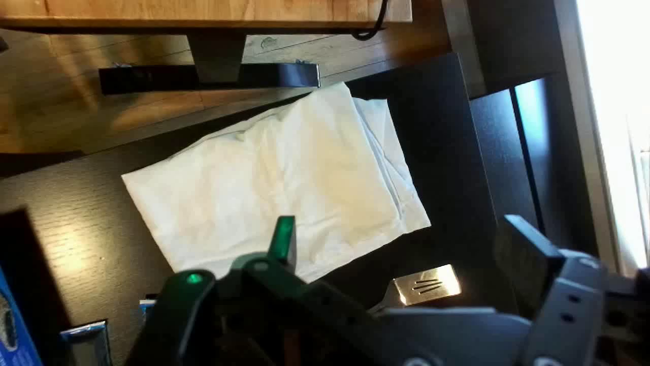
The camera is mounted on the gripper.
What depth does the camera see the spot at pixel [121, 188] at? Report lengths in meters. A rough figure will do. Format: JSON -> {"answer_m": 0.49}
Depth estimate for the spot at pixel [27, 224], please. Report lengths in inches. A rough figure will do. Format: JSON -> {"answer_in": 18}
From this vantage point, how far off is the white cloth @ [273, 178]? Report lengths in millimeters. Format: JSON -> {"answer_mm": 534}
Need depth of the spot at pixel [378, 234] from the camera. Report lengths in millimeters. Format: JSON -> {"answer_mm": 571}
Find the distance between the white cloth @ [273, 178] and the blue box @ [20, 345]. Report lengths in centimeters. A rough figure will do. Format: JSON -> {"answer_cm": 37}
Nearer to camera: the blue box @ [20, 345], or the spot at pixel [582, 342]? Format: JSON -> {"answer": "spot at pixel [582, 342]"}
